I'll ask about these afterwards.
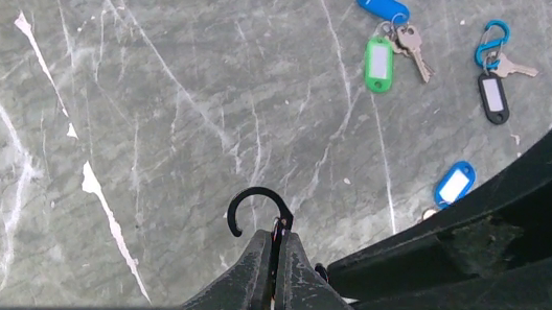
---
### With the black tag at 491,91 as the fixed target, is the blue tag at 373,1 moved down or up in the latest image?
down

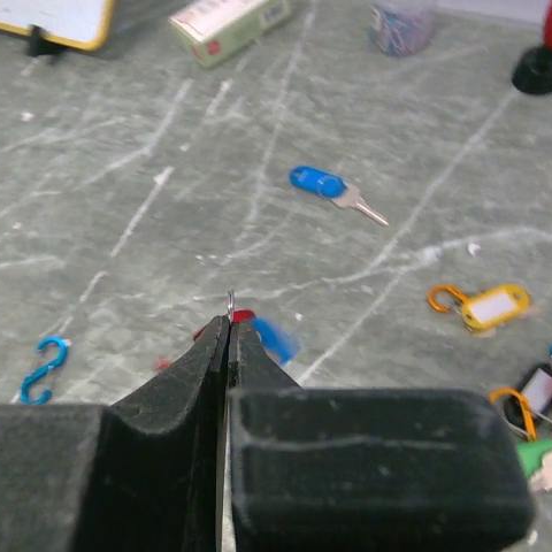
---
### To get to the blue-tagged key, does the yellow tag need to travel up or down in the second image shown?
up

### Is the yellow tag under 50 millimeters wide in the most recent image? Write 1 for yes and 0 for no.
1

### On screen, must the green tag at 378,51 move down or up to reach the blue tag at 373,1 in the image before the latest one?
up

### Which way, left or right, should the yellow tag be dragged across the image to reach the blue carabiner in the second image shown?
left

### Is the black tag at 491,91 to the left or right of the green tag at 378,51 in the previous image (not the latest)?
right

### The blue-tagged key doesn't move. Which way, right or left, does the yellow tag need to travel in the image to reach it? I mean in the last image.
left

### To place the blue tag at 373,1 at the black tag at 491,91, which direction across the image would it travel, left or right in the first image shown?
right

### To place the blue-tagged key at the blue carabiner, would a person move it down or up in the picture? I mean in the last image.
down

